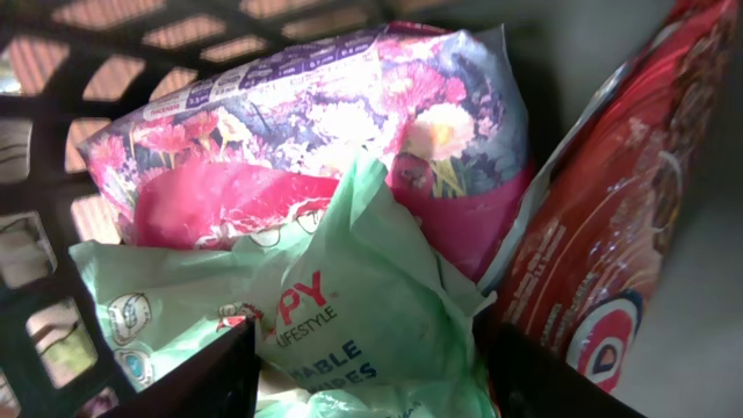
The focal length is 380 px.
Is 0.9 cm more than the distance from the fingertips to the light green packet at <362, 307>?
No.
